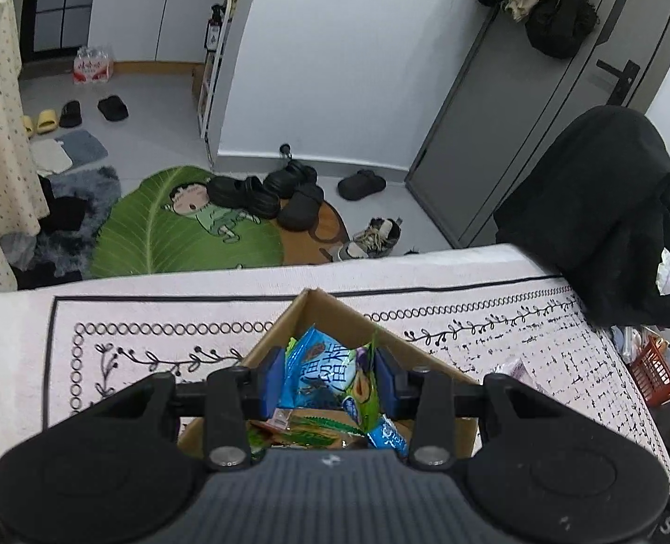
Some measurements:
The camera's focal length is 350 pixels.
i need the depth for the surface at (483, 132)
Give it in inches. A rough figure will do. 47 inches
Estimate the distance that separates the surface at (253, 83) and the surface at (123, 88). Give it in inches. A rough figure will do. 41 inches
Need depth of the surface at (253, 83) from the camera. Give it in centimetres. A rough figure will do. 100 centimetres
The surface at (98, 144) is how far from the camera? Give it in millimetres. 1065 millimetres
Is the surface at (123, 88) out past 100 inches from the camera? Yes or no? no
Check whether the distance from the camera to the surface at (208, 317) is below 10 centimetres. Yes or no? no
